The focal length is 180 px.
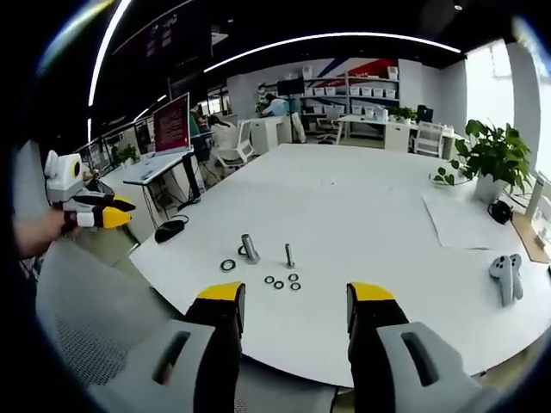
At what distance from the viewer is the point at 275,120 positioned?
11.739 ft

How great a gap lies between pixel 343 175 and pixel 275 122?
3.379 m

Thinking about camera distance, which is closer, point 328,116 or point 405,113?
point 405,113

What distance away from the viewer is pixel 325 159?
0.890m

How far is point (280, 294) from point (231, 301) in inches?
9.83

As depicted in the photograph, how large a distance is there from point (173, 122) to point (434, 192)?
1.127 metres

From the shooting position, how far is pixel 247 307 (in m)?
0.281

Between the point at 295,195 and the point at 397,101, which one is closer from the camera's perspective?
the point at 295,195

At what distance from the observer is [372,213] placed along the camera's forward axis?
47.1cm

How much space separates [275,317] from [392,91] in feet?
17.199

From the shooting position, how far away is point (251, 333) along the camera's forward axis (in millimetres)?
237

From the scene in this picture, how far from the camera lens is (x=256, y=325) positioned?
9.83 inches

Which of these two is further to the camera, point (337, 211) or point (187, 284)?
point (337, 211)

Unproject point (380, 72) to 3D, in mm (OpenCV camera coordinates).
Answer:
(2446, -3480, 3288)

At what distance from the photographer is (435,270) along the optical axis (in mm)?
271

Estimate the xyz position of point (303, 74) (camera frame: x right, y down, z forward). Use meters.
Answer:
(0.455, -3.510, 3.891)

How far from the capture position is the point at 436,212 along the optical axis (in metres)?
0.426

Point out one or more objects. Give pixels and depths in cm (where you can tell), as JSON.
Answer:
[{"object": "large dark washer", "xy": [227, 265], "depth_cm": 37.3}, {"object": "white controller", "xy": [507, 275]}, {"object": "thin stud", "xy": [288, 255], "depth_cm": 35.4}, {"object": "thick stud", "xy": [250, 248], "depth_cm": 36.4}, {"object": "paper sheet", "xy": [461, 218]}, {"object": "potted plant", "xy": [490, 156]}]
